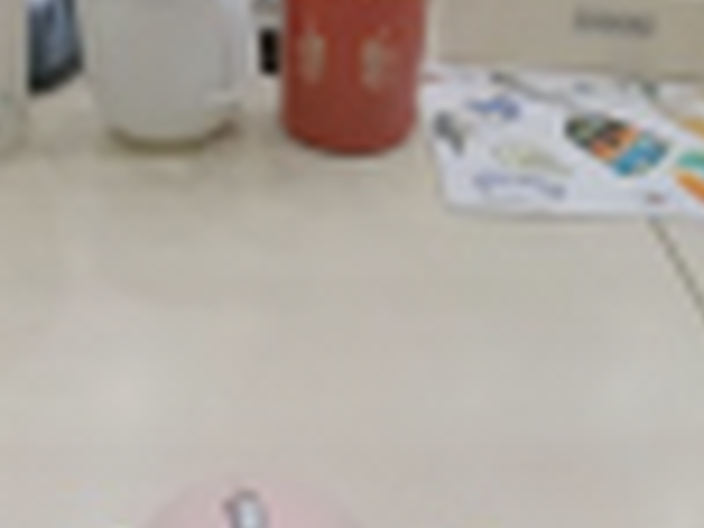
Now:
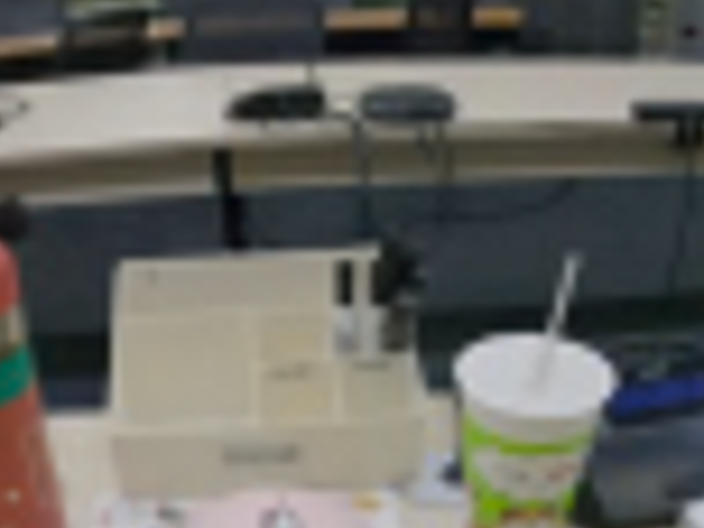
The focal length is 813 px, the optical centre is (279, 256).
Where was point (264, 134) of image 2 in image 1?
out of view
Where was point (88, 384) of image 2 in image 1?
hidden
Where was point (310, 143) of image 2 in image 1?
out of view
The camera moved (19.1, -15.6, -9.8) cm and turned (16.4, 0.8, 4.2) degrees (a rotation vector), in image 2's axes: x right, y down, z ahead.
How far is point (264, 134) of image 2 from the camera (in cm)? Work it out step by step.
Match in image 1: out of view, so can't triangulate
Estimated depth: about 156.9 cm
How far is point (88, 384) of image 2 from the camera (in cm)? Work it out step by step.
Match in image 1: hidden, so can't triangulate
Estimated depth: about 192.6 cm
